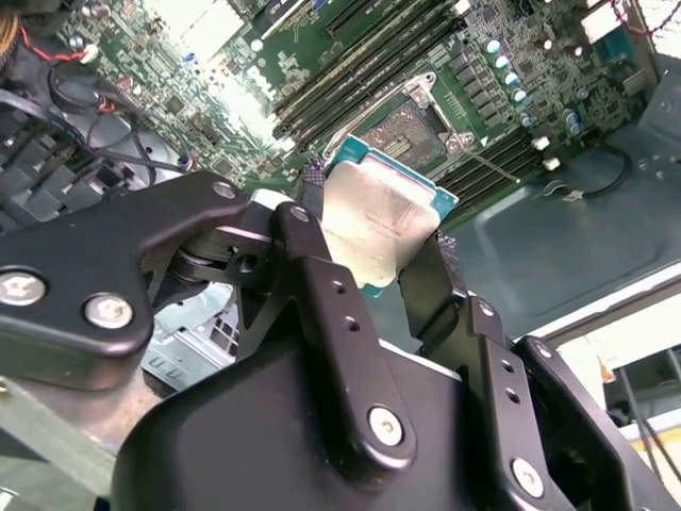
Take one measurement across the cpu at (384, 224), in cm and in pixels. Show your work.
Physical size ≈ 4.1 cm
Edges: (323, 184), (418, 247)
Size in pixels = sqrt((418 - 323)^2 + (247 - 184)^2) = 114 px
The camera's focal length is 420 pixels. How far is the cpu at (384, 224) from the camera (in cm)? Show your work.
Distance from the camera = focal length * physical size / size in pixels = 420 * 4.1 / 114 = 15.1 cm
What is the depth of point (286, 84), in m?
0.308
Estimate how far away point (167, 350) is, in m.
0.351
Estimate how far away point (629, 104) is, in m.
0.307
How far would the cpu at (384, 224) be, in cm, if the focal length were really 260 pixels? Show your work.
Distance from the camera = focal length * physical size / size in pixels = 260 * 4.1 / 114 = 9.4 cm
